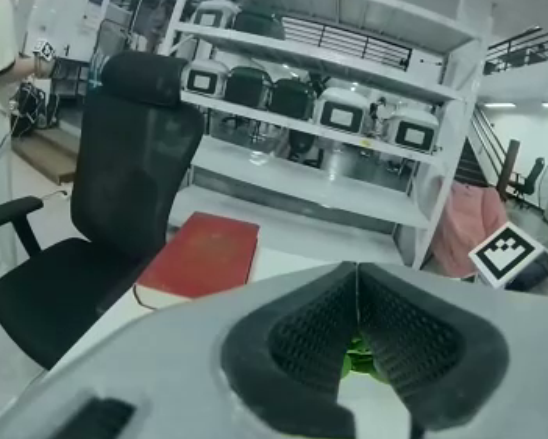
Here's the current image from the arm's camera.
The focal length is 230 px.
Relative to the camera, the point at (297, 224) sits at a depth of 2074 millimetres.
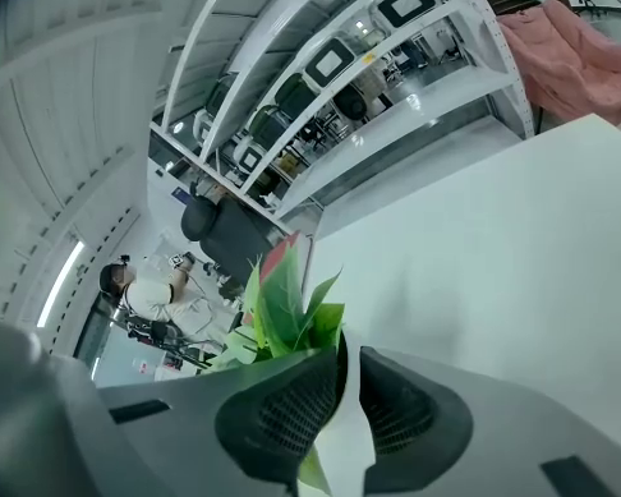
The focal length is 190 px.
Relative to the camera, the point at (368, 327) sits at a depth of 242 millimetres.
